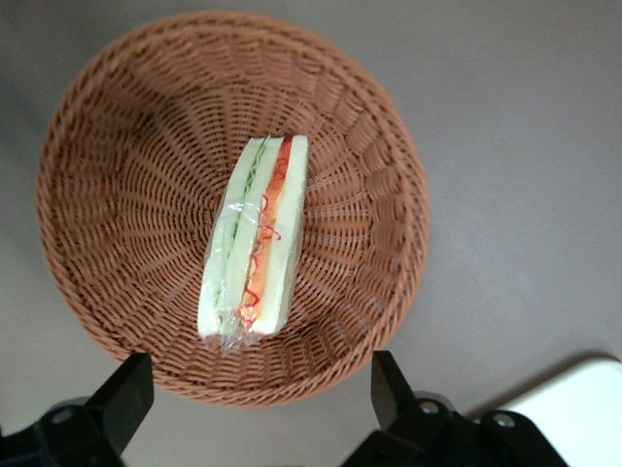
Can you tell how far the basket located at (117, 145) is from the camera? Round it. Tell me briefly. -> Its depth is about 30 centimeters.
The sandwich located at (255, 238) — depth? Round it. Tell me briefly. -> The sandwich located at (255, 238) sits about 23 centimeters away.
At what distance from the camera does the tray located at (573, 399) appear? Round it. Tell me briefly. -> Somewhere near 34 centimeters.
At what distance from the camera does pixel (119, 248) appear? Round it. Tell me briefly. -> I'd say 33 centimeters.
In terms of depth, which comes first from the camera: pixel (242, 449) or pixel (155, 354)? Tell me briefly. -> Pixel (155, 354).
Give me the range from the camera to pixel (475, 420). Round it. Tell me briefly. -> 35 centimeters.
